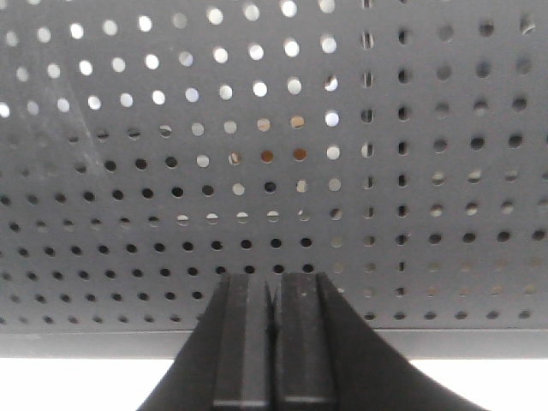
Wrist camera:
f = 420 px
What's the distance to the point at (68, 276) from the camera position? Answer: Approximately 243 millimeters.
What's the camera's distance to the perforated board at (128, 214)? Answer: It's 223 millimeters away.
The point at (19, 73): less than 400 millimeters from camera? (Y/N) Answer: Y
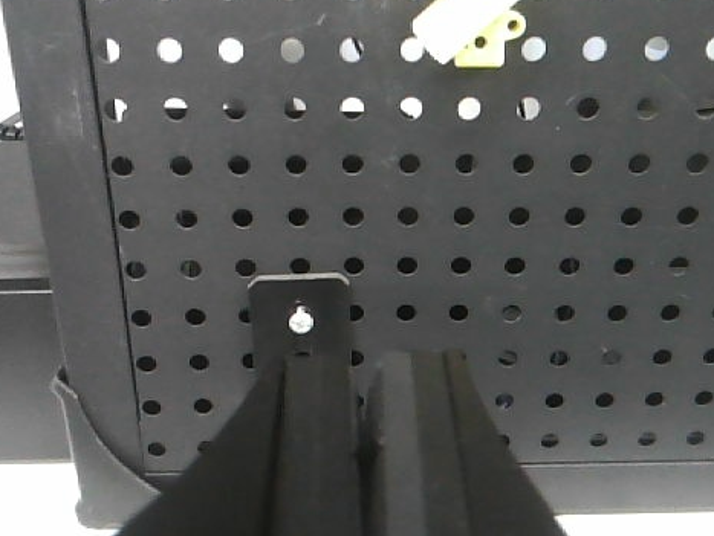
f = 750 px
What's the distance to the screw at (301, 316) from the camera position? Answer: Approximately 223 millimeters.
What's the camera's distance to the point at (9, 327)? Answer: It's 262 millimeters away.
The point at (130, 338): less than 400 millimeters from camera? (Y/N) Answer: Y
